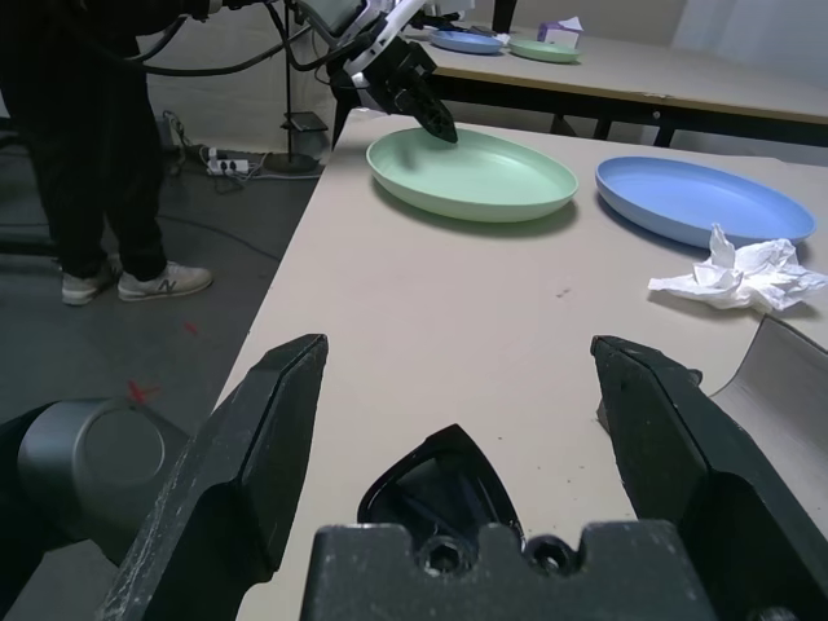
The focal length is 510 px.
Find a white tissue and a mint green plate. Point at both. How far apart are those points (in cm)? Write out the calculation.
White tissue: pixel (763, 277), depth ≈ 34.2 cm
Mint green plate: pixel (536, 51), depth ≈ 132.0 cm
Gap across the image ≈ 64.4 cm
Depth gap = 132.0 - 34.2 = 97.8 cm
Total distance = √(gap across the image² + depth gap²) = √(64.4² + 97.8²) = 117.1 cm
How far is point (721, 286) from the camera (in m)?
0.345
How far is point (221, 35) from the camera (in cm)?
209.8
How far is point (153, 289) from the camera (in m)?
1.396
